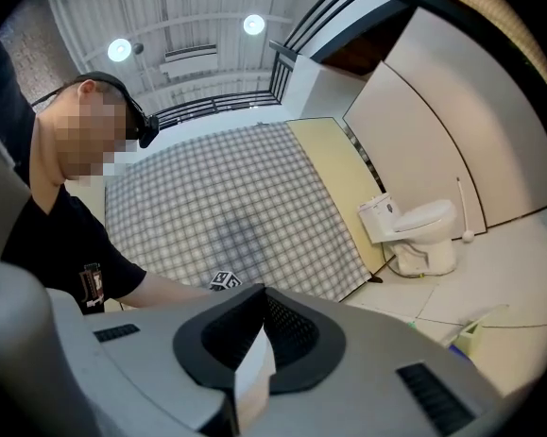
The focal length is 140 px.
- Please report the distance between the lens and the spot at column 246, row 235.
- About 96.7 centimeters
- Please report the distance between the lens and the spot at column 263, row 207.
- About 104.9 centimeters
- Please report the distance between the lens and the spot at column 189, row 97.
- About 316.8 centimeters
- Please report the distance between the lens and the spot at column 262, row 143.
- About 121.6 centimeters
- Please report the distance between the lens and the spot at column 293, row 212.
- About 108.5 centimeters
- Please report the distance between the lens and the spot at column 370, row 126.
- About 127.3 centimeters
